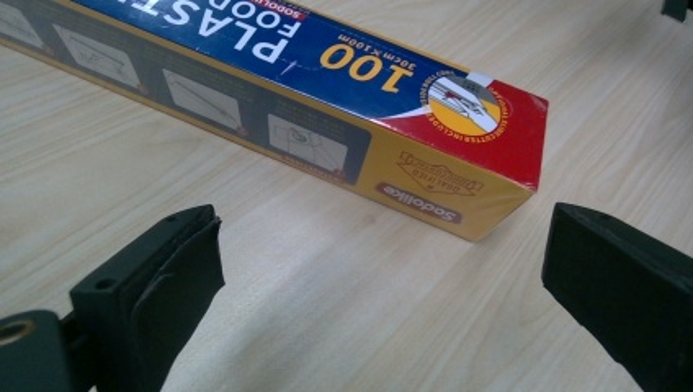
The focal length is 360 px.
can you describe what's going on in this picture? a long printed carton lies on a pale wood-grain surface, running off toward the upper left. two black gripper fingers reach in from the lower left and right, with open space between them. nothing is being held.
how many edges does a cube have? 12 edges
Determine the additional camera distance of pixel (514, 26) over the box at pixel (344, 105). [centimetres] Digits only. 14.2
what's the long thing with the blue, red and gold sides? a box of plastic food wrap
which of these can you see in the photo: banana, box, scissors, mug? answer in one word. box
